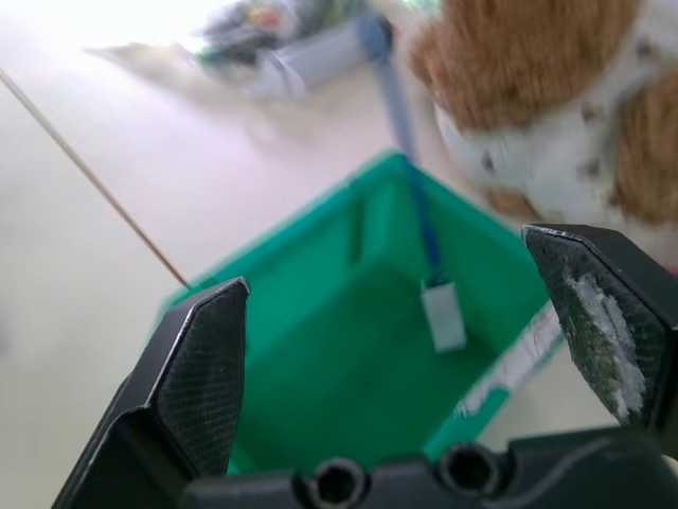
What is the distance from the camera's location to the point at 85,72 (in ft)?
1.255

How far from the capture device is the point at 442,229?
21.0cm

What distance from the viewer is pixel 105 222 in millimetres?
282

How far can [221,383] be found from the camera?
7.9 cm

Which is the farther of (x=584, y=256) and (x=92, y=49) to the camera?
(x=92, y=49)

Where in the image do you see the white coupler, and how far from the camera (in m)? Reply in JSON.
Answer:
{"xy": [445, 317], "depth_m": 0.220}

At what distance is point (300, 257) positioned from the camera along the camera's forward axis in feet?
0.710

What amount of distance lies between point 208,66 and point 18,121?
0.167 metres

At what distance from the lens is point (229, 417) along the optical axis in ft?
0.261

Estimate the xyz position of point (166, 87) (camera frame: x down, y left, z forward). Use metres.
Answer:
(-0.153, 0.153, 0.382)

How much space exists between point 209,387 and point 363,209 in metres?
0.160

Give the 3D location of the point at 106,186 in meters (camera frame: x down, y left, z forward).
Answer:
(-0.050, 0.165, 0.303)

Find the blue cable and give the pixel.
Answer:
(413, 191)

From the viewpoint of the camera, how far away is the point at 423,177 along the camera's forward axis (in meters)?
0.205

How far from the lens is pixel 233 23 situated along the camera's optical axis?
0.369 m

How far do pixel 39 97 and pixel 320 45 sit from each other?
24.9 cm

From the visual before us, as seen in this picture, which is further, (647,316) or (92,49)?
(92,49)

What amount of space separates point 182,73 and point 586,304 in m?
0.414

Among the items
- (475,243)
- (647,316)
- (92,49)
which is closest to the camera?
(647,316)
